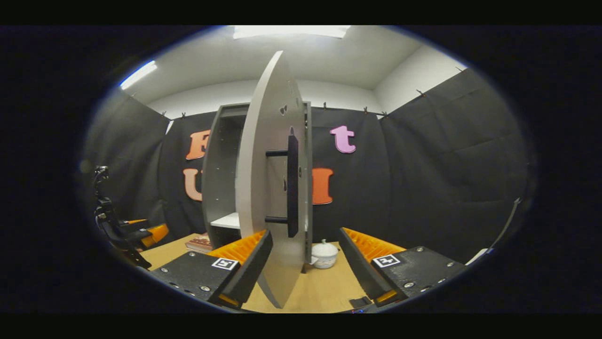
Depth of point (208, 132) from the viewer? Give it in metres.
Roughly 0.948 m.
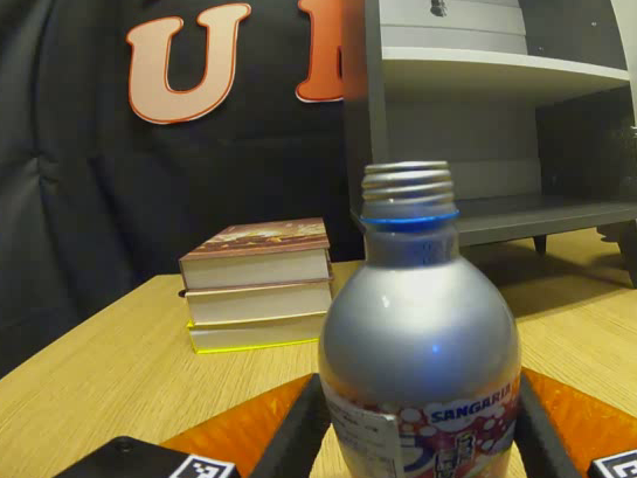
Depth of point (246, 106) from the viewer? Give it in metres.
Roughly 0.769 m.
